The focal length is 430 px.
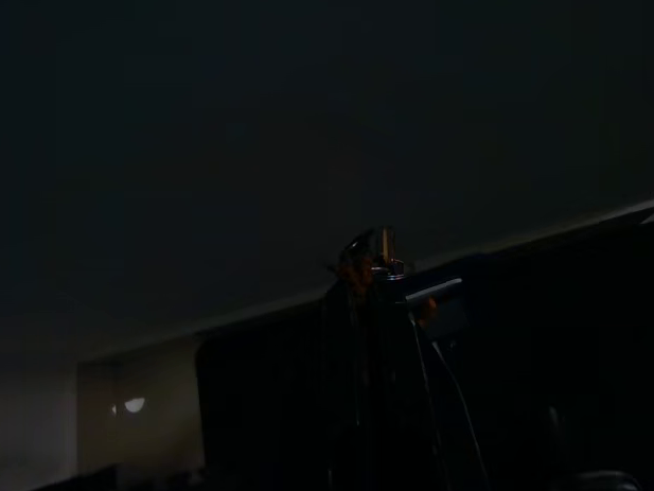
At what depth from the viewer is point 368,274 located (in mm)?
103

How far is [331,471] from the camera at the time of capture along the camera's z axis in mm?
63

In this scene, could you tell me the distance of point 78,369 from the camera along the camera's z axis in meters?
0.82

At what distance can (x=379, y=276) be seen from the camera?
0.10 m

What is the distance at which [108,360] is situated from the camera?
0.82 metres
